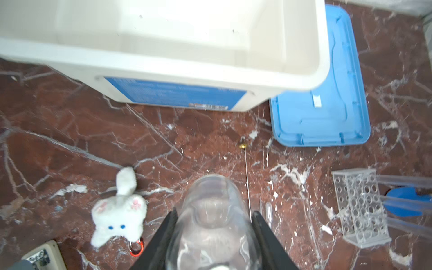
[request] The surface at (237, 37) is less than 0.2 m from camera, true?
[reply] no
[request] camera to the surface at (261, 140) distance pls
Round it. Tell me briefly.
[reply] I'd say 0.33 m.
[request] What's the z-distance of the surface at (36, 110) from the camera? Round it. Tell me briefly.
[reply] About 0.27 m from the camera.
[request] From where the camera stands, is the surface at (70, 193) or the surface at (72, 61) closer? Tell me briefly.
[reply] The surface at (72, 61) is in front.
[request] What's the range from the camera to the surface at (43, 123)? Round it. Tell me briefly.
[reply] Maybe 0.27 m.
